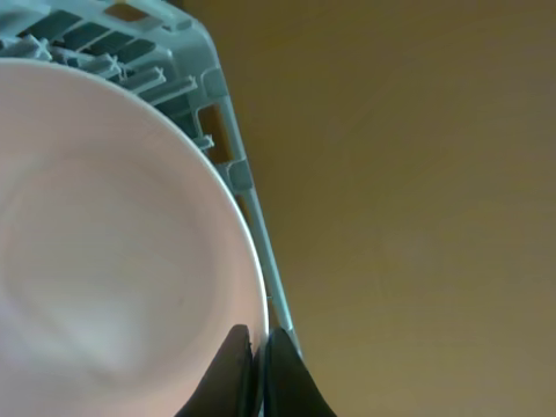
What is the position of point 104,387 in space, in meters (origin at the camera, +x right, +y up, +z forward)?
(-0.061, -0.063, 0.128)

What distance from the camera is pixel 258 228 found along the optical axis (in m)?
0.393

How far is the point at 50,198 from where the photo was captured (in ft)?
0.430

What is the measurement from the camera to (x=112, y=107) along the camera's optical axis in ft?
0.375

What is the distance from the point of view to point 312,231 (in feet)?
1.536

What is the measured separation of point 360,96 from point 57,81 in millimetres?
374

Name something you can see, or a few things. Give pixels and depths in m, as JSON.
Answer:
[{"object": "bowl", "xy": [58, 233], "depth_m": 0.134}]

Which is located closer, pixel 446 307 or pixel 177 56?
pixel 177 56

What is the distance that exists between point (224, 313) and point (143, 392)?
0.041 meters

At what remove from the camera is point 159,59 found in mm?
338

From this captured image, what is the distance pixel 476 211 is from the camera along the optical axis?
429mm

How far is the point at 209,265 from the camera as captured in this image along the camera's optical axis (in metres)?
0.132

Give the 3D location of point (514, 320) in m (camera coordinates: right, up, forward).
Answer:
(0.268, -0.127, 0.444)

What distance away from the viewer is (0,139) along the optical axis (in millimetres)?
114

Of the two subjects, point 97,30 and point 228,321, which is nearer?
point 228,321

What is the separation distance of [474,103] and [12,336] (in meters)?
0.445

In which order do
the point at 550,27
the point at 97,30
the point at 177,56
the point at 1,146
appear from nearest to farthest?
the point at 1,146
the point at 97,30
the point at 177,56
the point at 550,27

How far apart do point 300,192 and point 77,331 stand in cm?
34.9
